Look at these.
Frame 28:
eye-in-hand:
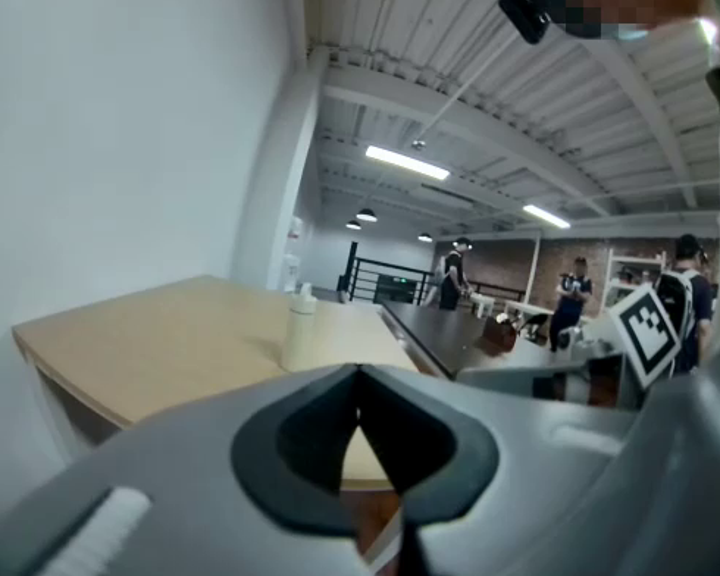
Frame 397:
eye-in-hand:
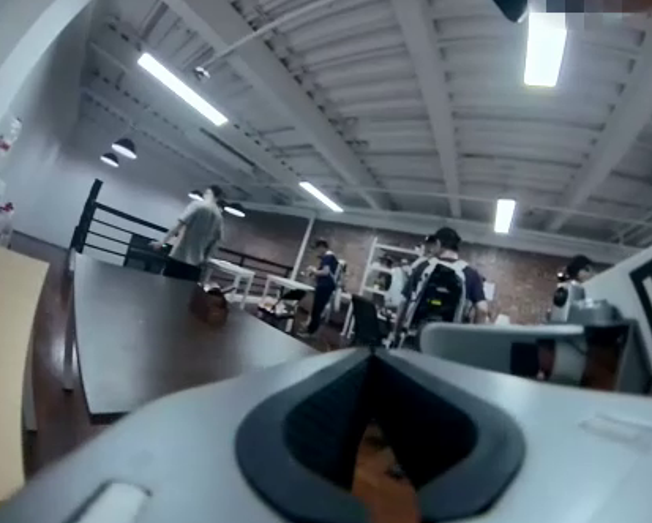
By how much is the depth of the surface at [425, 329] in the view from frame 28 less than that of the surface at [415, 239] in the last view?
306 centimetres
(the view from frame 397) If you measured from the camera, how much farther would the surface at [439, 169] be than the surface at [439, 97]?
149 centimetres
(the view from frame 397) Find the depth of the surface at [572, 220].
243 centimetres
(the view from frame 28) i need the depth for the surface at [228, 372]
42 centimetres
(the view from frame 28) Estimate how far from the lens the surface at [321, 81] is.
143 centimetres
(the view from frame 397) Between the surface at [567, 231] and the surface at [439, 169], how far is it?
245 centimetres
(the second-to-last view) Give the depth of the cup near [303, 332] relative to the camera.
50 centimetres
